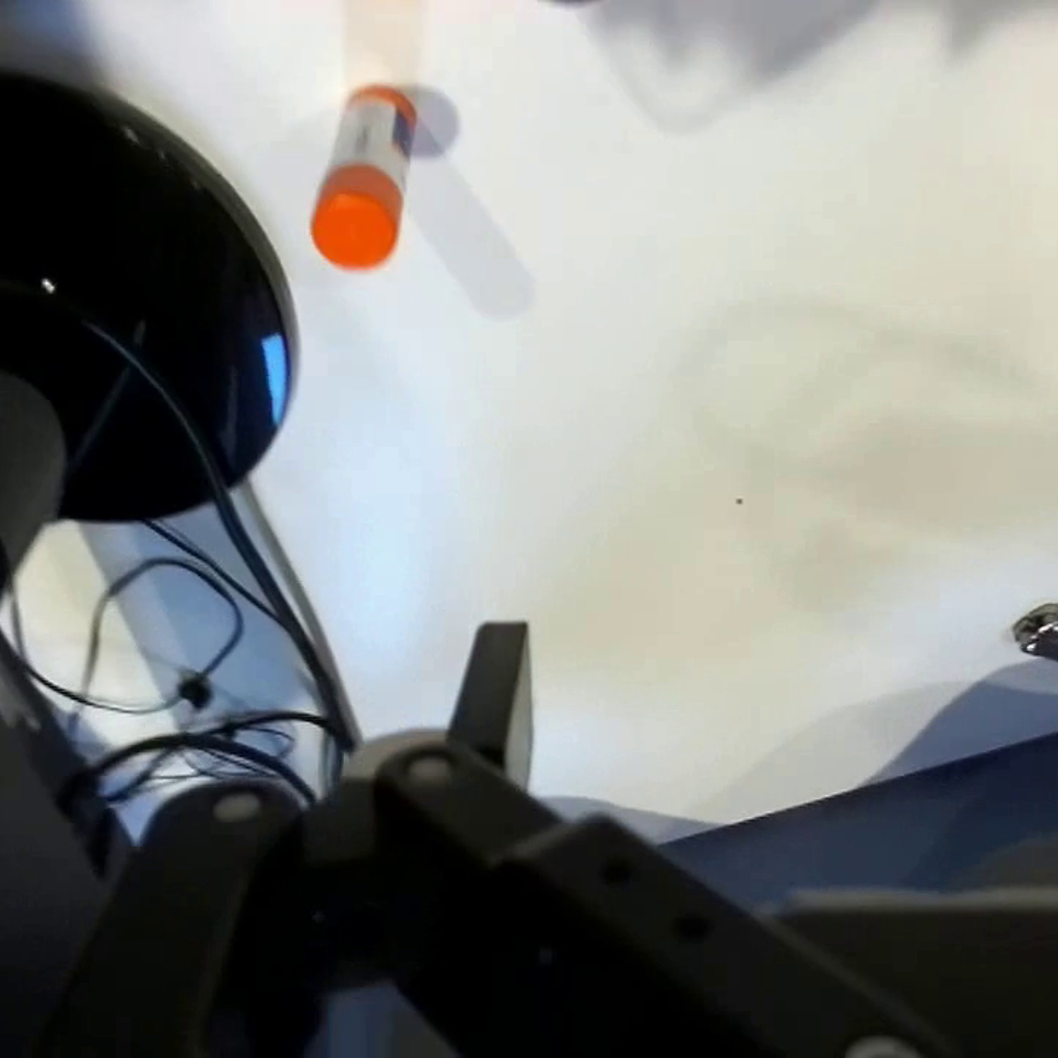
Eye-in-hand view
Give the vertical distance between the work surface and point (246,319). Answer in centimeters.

2.1 cm

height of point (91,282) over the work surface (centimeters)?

2.7 cm

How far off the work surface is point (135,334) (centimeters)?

2.9 cm

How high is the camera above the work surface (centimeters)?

41.7 cm

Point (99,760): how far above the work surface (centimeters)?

1.8 cm

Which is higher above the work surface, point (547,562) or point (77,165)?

point (77,165)

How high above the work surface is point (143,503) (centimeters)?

2.9 cm

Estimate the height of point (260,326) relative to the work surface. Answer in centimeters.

2.1 cm

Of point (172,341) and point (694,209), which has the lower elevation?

point (694,209)

